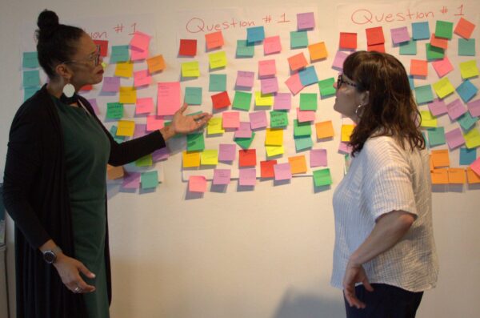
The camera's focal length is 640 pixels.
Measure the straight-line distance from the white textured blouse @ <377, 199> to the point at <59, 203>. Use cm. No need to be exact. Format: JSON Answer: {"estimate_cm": 119}
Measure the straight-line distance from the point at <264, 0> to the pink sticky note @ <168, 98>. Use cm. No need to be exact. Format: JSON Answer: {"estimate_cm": 64}
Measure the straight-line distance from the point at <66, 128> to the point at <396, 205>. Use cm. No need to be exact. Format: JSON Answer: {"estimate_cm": 129}
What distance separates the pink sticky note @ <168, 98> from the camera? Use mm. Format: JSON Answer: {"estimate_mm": 3024}
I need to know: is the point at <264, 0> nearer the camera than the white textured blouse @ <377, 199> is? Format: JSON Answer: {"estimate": false}
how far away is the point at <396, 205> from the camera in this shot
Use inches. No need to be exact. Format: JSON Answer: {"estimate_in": 86}
